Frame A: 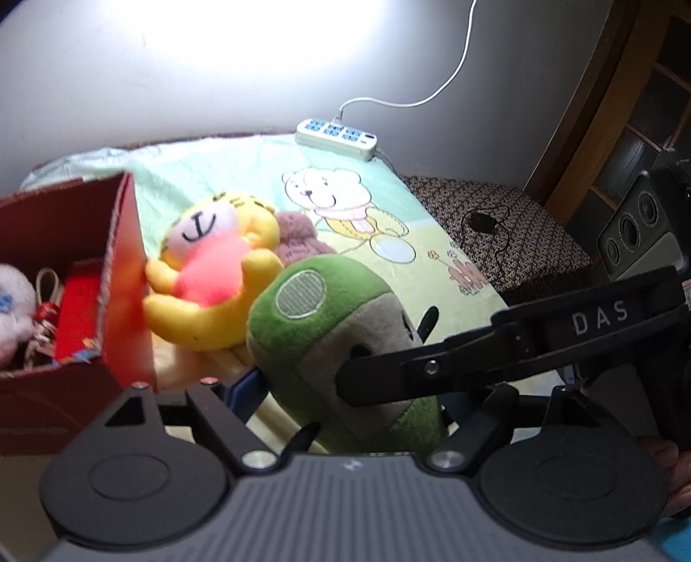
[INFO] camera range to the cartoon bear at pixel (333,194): 50.2 centimeters.
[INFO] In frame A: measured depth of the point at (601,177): 102.7 centimeters.
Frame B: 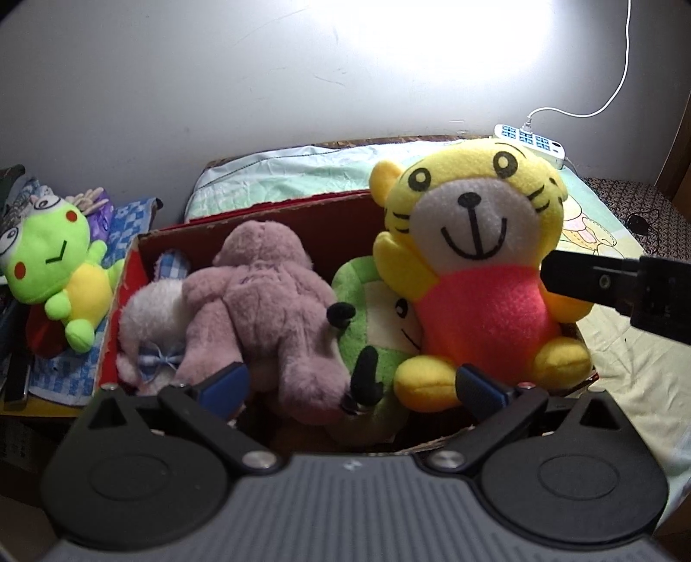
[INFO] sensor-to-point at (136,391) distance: 16.7 centimeters.
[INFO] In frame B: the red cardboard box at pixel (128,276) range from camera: 19.9 centimeters.
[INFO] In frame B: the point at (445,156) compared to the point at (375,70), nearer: The point at (445,156).
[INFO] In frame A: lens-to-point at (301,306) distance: 11.7 centimeters.
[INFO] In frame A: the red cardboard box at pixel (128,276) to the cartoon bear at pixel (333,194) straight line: 36.1 centimeters.
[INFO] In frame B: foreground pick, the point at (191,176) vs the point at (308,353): The point at (308,353).
